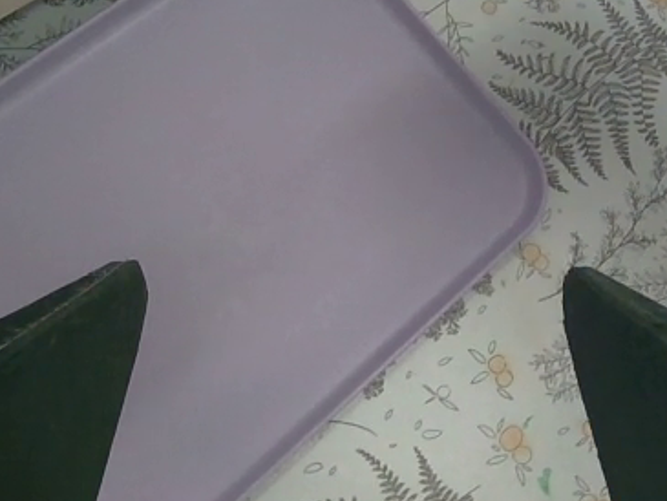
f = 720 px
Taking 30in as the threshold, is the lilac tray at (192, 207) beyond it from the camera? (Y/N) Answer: N
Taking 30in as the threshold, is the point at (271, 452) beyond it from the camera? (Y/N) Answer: N
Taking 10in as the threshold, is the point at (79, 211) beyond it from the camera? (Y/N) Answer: Y
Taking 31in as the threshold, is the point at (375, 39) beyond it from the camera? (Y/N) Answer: N
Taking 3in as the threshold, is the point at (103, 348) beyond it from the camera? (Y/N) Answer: Y
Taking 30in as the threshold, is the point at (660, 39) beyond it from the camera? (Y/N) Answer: N
